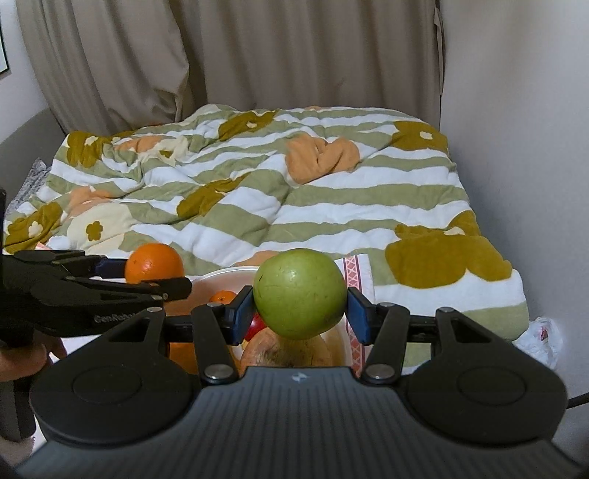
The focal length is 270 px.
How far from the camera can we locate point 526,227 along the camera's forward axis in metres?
0.532

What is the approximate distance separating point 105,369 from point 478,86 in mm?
1016

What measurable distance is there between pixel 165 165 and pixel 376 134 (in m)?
0.702

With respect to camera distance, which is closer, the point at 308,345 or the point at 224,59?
the point at 308,345

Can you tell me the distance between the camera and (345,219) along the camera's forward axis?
24.49 inches

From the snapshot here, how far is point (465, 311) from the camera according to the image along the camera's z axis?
1.107ft

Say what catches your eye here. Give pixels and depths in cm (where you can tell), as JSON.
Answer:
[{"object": "white bowl", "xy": [228, 274], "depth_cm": 27.6}, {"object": "green apple", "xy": [299, 293], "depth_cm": 11.7}, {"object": "crumpled plastic bag", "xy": [545, 335]}]

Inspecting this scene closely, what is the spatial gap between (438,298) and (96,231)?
34.70 inches

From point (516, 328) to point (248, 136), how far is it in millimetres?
977

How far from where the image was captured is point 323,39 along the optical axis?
0.982 m

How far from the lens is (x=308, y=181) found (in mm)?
744

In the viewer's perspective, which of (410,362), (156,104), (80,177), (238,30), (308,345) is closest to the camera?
(308,345)

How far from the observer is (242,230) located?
0.598 m

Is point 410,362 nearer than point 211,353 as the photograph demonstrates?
No

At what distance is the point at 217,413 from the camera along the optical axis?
0.141 ft

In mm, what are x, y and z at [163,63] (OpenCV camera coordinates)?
(-603, -729, 959)

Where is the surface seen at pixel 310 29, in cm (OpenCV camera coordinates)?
(5.3, -83.3, 94.4)

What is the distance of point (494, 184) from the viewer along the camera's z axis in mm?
683
